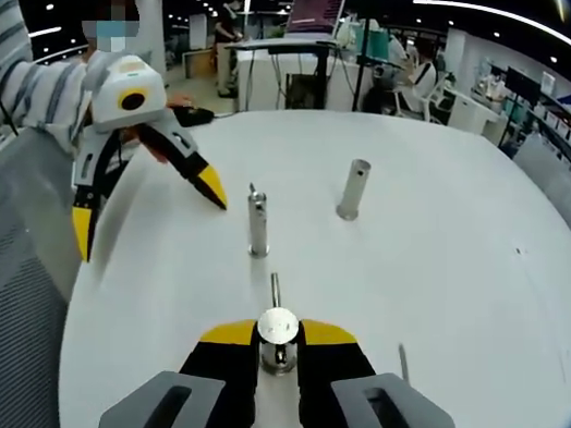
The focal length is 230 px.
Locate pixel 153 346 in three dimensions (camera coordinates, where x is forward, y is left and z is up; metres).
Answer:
(0.133, 0.099, -0.101)

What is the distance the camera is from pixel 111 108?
0.14m

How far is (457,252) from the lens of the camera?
0.22 meters

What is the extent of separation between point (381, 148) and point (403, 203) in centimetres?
16.0

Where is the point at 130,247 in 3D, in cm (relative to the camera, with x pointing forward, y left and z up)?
(19.8, 16.0, -3.4)

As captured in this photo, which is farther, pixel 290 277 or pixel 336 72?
pixel 336 72

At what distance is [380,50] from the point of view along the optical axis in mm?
1322

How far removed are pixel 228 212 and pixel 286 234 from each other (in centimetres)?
6.8

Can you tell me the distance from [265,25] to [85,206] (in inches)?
212.89

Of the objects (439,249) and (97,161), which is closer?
(97,161)

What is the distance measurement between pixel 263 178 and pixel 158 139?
13.9 cm

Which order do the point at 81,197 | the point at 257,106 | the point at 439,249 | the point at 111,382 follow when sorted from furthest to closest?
the point at 257,106
the point at 439,249
the point at 81,197
the point at 111,382

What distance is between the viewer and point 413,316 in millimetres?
165

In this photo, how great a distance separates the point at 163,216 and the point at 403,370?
10.94 inches

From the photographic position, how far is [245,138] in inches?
14.95

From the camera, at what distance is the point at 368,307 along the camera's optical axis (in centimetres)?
17.2

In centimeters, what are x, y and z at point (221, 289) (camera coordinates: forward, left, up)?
(17.8, 5.2, -6.2)

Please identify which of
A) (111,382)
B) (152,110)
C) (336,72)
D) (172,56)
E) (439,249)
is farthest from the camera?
(172,56)

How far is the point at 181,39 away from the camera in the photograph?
3823 millimetres

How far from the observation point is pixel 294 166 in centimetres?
32.2

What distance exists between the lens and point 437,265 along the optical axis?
0.674 ft

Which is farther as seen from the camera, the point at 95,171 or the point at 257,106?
the point at 257,106

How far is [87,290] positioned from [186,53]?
5423 millimetres
